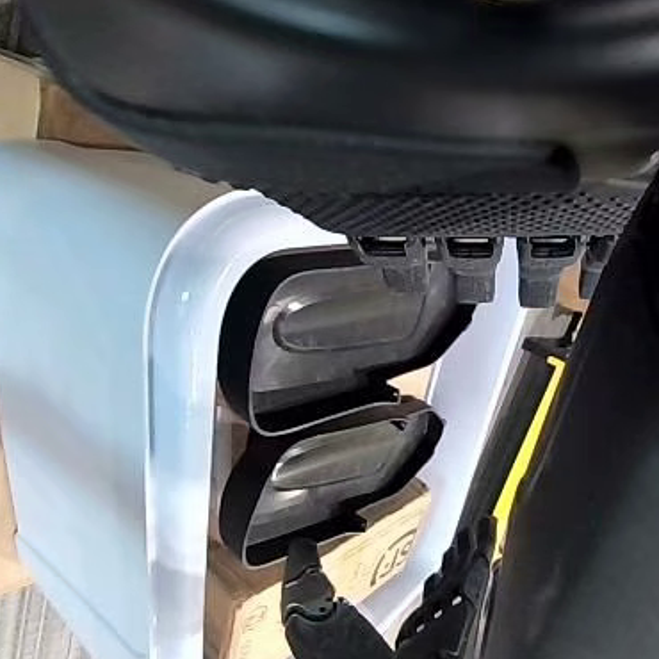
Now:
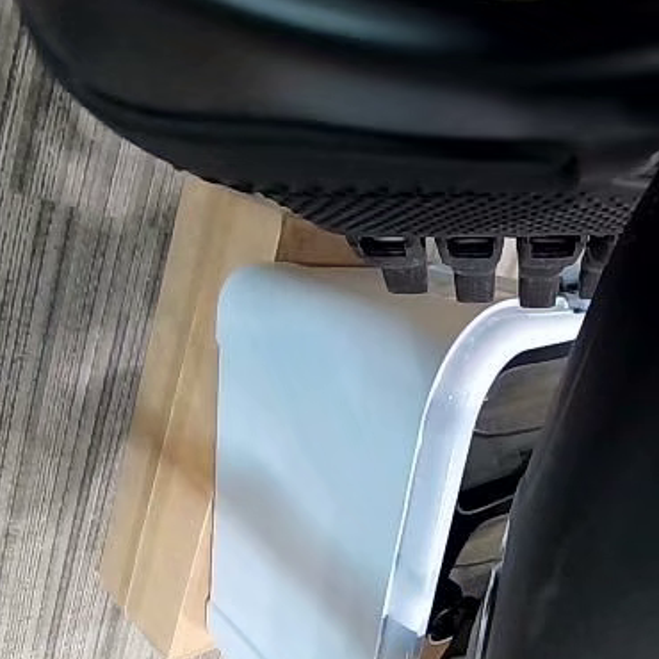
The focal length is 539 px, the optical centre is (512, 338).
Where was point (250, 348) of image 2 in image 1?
[4, 245]
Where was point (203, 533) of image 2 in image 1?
out of view
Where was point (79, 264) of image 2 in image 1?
out of view
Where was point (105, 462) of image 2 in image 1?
out of view
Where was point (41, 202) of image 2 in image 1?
out of view
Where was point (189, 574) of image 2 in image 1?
out of view
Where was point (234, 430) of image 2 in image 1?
[6, 344]
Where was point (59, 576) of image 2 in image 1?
out of view
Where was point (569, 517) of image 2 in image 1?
on the gripper
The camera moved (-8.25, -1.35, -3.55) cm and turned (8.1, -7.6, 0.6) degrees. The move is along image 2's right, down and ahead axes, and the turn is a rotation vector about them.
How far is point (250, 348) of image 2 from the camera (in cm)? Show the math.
Same point in image 1: (4, 245)
Lens distortion: small
Without the rotation = (4, 245) rotated by (-8.1, 7.6, -0.6) degrees = (129, 332)
Shift in x = 129 - 250 = -121 px
Pixels from centre = 129 - 512 = -383 px
Depth = (focal length * move right - pixels from centre * move ahead) / shift = (539 * (-8.25) - (-383) * (-3.55)) / (-121) = (-4446.75 - 1359.65) / (-121) = -5806.4 / (-121) = 48.0 cm
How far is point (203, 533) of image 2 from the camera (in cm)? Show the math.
Same point in image 1: out of view, so can't triangulate
Depth: about 56.2 cm
